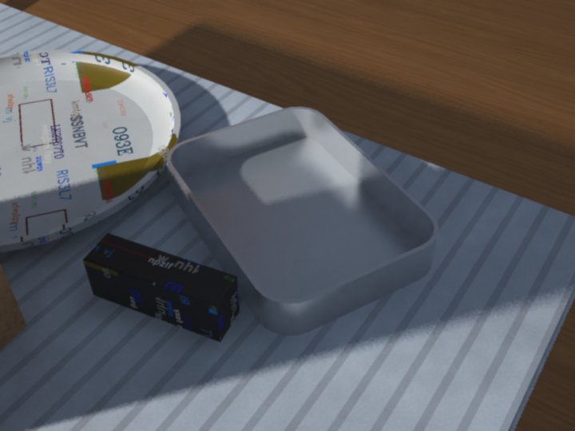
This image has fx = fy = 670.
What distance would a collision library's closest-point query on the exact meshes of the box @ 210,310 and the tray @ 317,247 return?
0.5 cm
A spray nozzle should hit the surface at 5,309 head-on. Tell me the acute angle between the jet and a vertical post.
90 deg
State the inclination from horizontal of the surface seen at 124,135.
0 deg
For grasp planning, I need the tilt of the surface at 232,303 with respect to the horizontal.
90 deg
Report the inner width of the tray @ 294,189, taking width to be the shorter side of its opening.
9.6 cm
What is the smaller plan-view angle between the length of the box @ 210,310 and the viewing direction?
66 deg
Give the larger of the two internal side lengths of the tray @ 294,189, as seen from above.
13.4 cm
